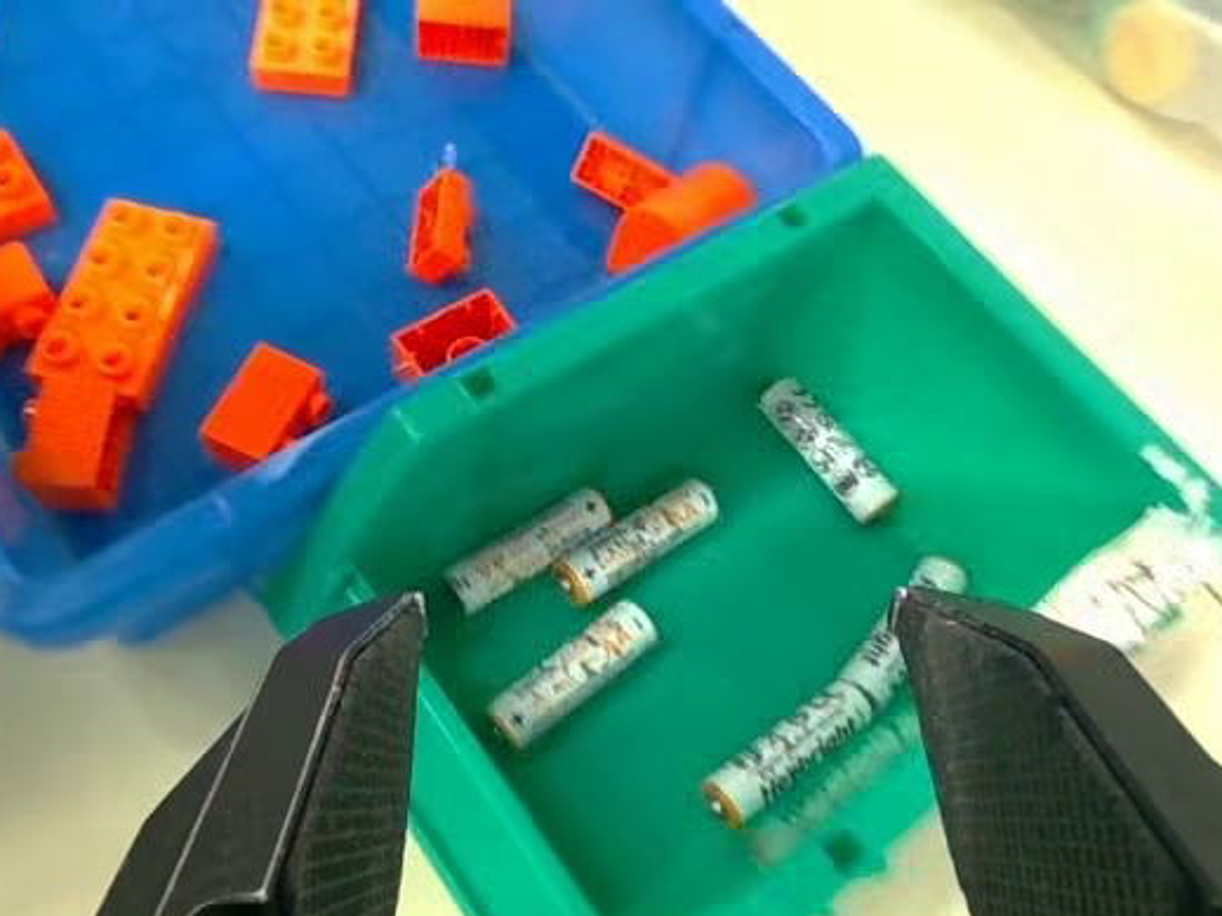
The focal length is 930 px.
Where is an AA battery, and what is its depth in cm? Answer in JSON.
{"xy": [792, 410], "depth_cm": 28.2}
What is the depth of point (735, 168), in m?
0.294
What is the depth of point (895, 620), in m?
0.107
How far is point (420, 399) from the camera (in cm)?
19.1
